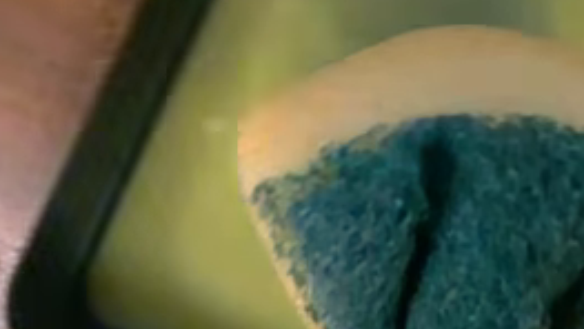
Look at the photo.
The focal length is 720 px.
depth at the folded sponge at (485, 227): 67 mm
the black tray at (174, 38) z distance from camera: 261 mm
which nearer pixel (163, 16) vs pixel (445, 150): pixel (445, 150)
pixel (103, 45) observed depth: 282 mm
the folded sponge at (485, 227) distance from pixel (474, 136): 9 mm
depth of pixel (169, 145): 275 mm
